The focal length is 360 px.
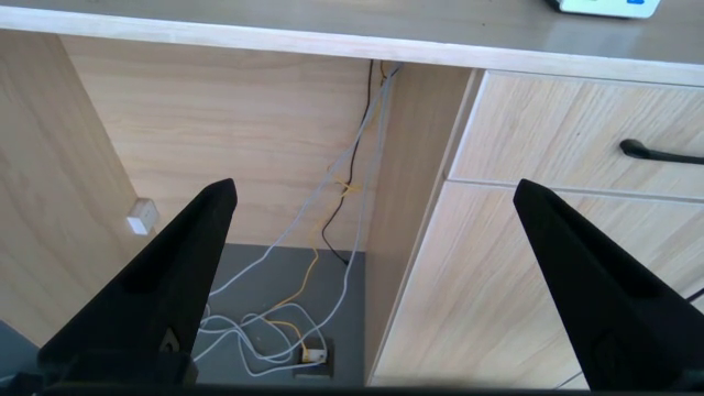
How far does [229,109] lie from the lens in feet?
3.086

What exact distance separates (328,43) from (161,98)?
82.9 centimetres

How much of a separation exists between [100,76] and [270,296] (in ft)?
2.560

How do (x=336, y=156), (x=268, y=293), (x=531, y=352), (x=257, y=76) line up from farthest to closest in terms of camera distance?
(x=268, y=293), (x=336, y=156), (x=257, y=76), (x=531, y=352)

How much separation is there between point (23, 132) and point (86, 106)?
184 mm

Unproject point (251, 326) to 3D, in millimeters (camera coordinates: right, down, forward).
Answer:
(-327, 375, 1165)

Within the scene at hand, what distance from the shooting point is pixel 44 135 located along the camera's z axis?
0.812 meters

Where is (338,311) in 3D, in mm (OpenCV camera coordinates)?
(-53, 341, 1206)

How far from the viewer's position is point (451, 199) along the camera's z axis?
0.387 meters

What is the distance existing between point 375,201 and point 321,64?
0.426m

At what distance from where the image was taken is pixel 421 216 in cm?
50.0

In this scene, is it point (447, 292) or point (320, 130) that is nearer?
point (447, 292)

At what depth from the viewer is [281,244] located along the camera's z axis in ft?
4.407

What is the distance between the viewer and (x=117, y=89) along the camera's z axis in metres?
0.913

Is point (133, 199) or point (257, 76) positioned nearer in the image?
point (257, 76)

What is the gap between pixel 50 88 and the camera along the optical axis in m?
0.813

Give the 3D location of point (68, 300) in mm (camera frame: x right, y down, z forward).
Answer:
(-732, 237, 938)

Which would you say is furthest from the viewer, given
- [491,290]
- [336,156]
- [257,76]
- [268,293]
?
[268,293]

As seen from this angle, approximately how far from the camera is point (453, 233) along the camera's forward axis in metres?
0.432

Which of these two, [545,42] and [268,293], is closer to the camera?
[545,42]

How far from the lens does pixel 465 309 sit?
562 millimetres

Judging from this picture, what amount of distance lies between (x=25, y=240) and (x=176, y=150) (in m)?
0.398

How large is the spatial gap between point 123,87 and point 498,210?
93.8 cm
